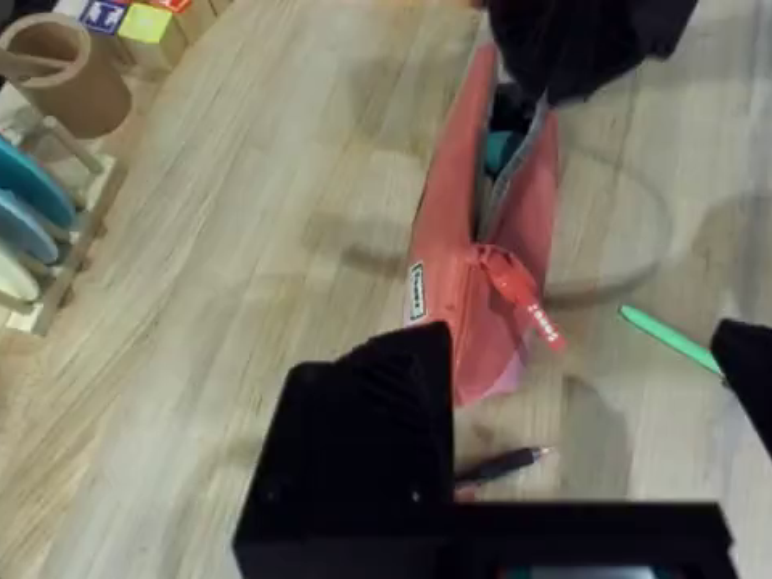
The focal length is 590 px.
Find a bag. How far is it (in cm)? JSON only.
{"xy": [481, 232], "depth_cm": 32.1}
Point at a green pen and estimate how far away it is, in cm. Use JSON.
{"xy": [636, 316], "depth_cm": 39.9}
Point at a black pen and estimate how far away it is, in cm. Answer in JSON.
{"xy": [517, 459], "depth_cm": 36.3}
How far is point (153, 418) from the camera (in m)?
0.36
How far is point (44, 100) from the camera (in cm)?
37.5
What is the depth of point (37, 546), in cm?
33.6
